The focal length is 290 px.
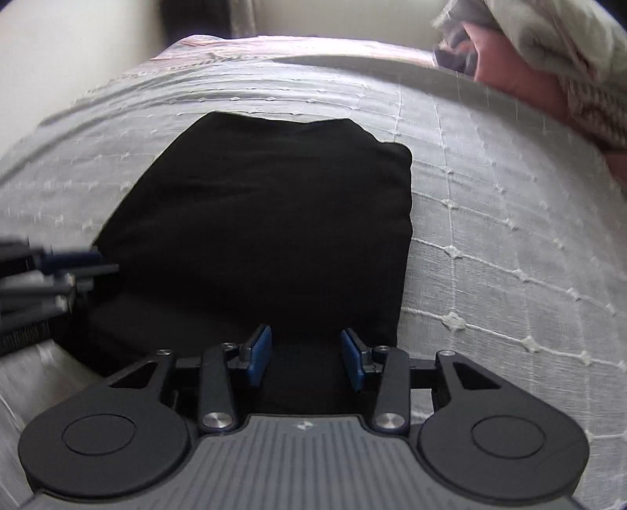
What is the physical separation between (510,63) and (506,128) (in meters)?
0.195

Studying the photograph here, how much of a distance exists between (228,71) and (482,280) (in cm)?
73.8

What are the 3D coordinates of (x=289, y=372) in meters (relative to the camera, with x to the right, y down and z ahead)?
(-0.008, 0.050, 0.137)

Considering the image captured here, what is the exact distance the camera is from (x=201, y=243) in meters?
0.193

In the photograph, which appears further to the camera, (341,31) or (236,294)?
(341,31)

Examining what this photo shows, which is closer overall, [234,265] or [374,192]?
[234,265]

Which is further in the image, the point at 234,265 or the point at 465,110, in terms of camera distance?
the point at 465,110

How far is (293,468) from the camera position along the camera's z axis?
0.147ft

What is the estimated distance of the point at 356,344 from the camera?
11.3cm

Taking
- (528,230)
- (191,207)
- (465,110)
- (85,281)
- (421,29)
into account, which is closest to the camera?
(85,281)

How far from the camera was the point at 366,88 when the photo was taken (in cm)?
50.1

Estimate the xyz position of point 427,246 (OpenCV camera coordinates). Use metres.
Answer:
(0.101, -0.020, 0.233)

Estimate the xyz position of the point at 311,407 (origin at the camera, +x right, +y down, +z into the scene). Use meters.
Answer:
(0.002, 0.064, 0.126)

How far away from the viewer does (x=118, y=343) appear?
0.136 metres

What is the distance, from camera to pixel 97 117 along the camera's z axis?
463 millimetres

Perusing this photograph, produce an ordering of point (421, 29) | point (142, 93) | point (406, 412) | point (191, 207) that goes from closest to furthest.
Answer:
point (406, 412) → point (191, 207) → point (142, 93) → point (421, 29)

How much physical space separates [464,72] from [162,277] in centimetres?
77.8

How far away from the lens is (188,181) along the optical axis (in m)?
0.231

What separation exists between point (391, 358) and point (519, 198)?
328mm

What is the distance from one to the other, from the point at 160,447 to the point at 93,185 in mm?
395

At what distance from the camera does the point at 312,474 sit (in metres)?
0.043

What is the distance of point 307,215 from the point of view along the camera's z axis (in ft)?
0.692

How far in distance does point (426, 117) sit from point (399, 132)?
105mm
